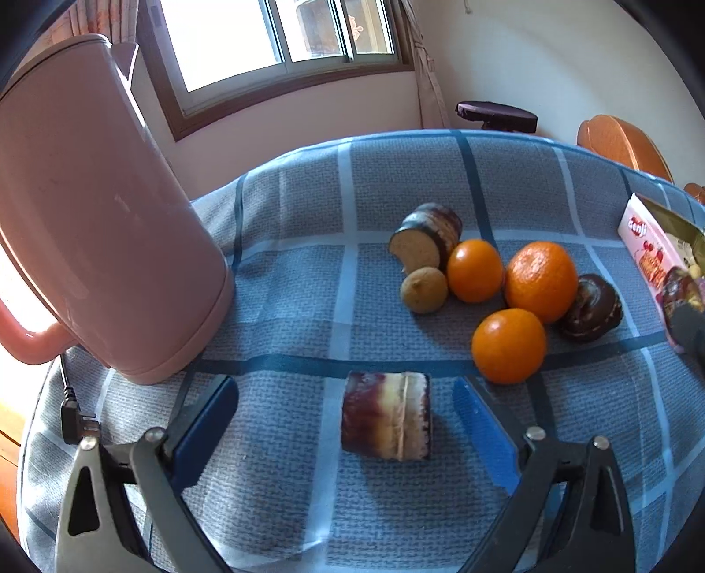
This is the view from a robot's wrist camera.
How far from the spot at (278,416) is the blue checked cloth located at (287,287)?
roughly 91 mm
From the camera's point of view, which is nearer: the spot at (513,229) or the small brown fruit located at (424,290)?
the small brown fruit located at (424,290)
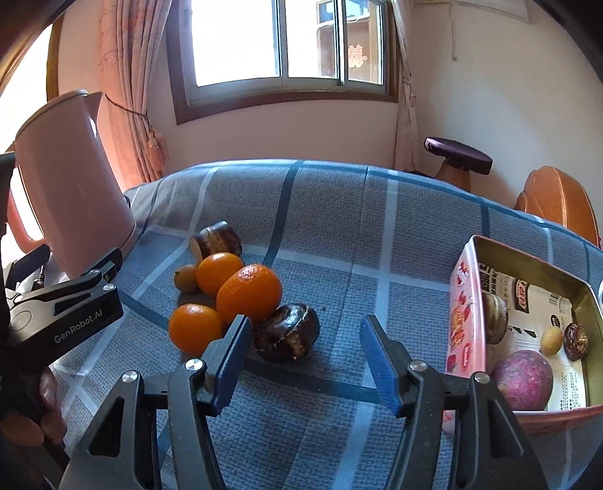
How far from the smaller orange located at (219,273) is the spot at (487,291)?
roughly 236 mm
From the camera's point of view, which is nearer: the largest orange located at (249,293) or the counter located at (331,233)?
the largest orange
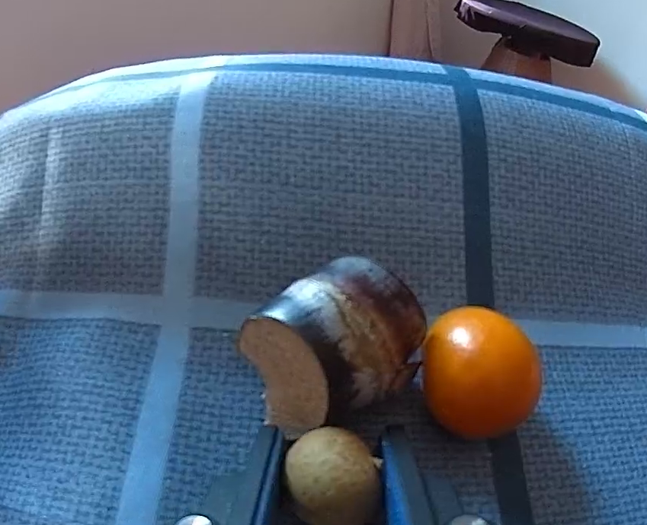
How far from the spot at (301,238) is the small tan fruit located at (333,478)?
roughly 83 mm
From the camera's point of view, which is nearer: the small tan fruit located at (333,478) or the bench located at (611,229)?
the small tan fruit
